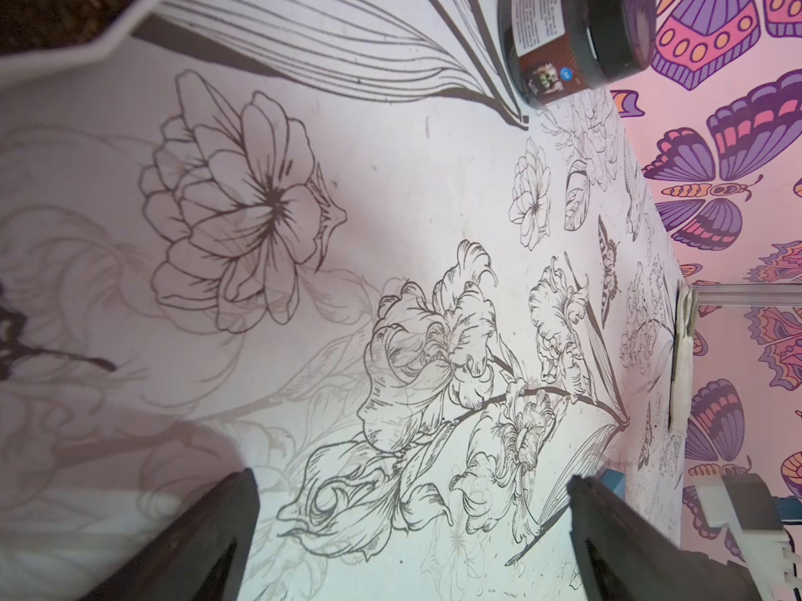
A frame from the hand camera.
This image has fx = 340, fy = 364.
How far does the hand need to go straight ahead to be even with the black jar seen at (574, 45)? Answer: Counting only the direction the gripper points, the black jar seen at (574, 45) is ahead of the jaw tips by 140 mm.
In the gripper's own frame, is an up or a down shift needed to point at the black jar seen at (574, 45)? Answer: To aim directly at the black jar seen at (574, 45), the end effector must shift, in its own frame, up.
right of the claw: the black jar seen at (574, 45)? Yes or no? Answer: Yes.
